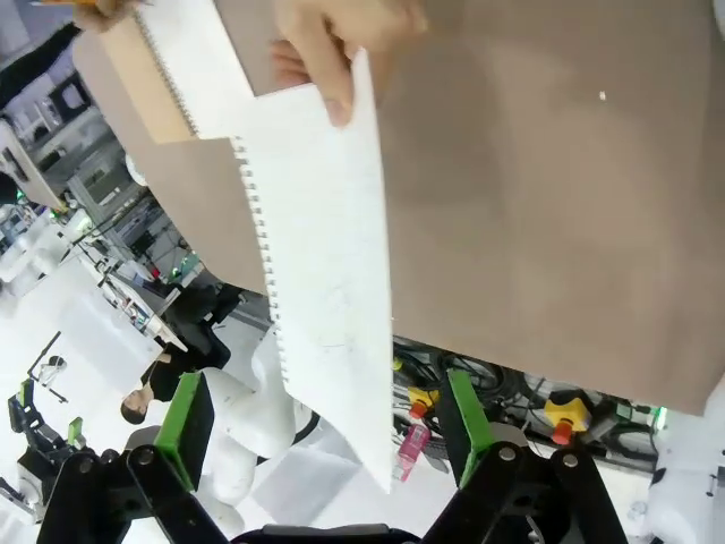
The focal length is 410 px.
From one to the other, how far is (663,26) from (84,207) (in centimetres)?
235.5

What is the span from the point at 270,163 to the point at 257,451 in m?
0.67

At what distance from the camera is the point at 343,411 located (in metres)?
0.26

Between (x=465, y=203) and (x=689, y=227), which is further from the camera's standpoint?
(x=465, y=203)

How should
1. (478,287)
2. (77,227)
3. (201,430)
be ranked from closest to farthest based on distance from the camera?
(201,430), (478,287), (77,227)

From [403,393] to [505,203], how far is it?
33.43 inches

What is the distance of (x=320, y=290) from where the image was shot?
245 millimetres

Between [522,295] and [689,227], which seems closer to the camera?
[689,227]

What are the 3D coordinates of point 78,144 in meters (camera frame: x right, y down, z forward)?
(-1.760, -0.849, 2.020)

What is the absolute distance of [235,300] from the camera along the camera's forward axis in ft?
10.82

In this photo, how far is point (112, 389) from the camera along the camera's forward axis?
2.36 meters

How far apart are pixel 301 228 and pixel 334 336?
6.7cm

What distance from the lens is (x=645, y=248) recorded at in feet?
0.92

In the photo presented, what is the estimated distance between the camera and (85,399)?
7.426 ft

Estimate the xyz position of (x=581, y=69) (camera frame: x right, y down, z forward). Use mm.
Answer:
(140, -136, 213)

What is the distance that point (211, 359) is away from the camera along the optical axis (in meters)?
3.07

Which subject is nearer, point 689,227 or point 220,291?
point 689,227

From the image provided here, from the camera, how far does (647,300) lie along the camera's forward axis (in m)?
0.31

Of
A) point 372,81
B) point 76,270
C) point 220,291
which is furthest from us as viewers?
point 220,291

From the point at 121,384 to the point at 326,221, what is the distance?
2775 millimetres

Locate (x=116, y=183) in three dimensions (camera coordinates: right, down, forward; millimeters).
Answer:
(-1396, -558, 1995)

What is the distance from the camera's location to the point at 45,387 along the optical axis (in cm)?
208.6

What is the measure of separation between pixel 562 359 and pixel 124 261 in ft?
7.93
